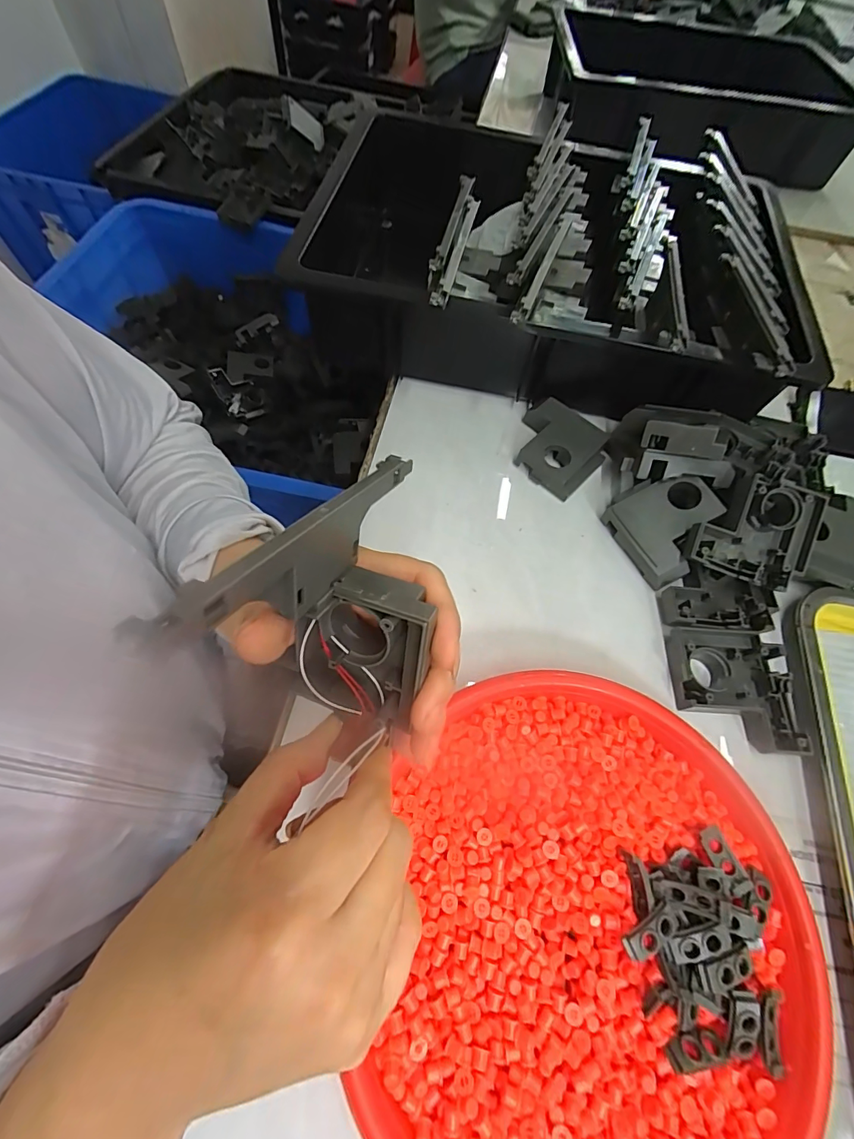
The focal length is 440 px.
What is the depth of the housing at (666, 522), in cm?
35.2
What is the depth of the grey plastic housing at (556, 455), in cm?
39.9
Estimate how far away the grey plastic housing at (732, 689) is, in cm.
31.2
